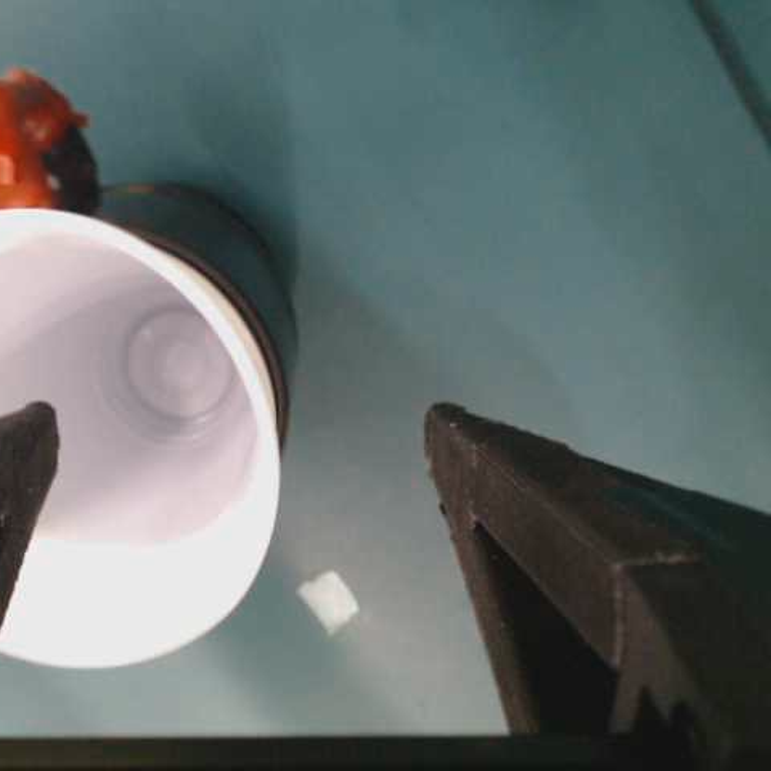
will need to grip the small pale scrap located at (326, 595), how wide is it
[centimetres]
1.2 centimetres
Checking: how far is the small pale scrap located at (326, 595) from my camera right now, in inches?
10.9 inches
